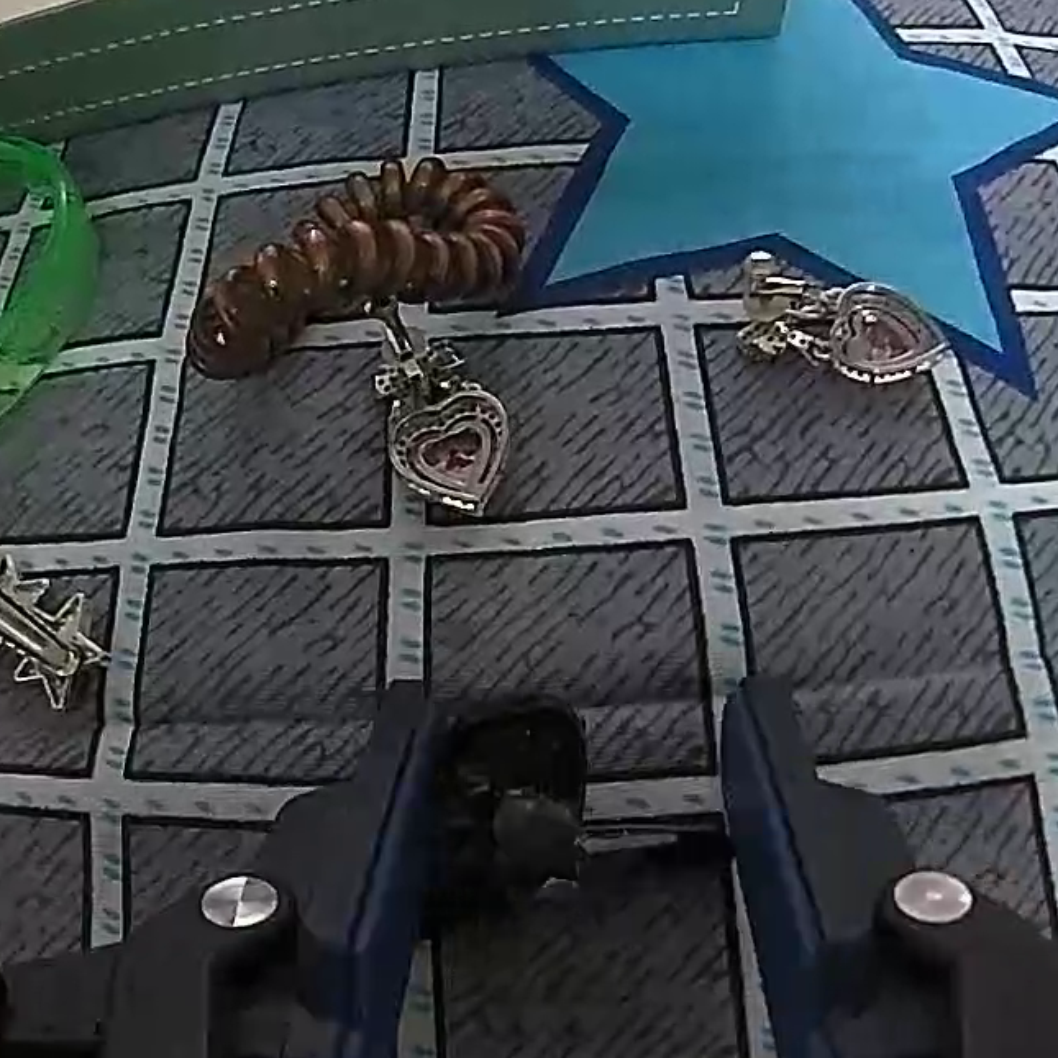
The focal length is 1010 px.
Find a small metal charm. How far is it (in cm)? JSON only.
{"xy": [865, 335], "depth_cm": 15.9}
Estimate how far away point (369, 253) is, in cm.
13.7
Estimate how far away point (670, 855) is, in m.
0.120
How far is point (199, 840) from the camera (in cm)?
12.1
